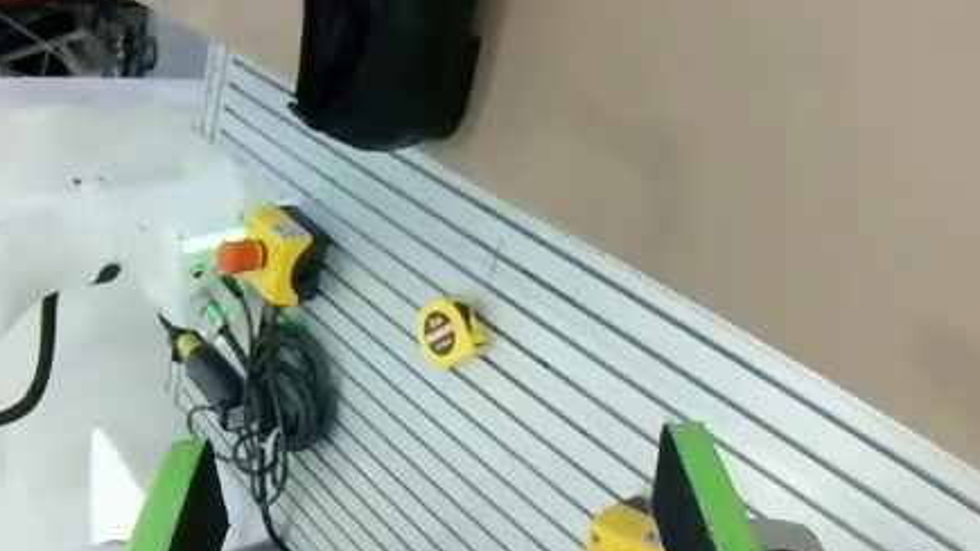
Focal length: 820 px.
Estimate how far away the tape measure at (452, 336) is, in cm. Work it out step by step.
True span ≈ 5.5 cm
Edges: (436, 304), (464, 360)
Apparent span = √((464 - 436)² + (360 - 304)²) = 63 px
Distance from the camera = focal length × true span / apparent span = 820 × 5.5 / 63 = 71.6 cm
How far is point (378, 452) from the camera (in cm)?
81.6
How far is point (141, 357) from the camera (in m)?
2.24
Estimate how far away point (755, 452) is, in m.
0.51
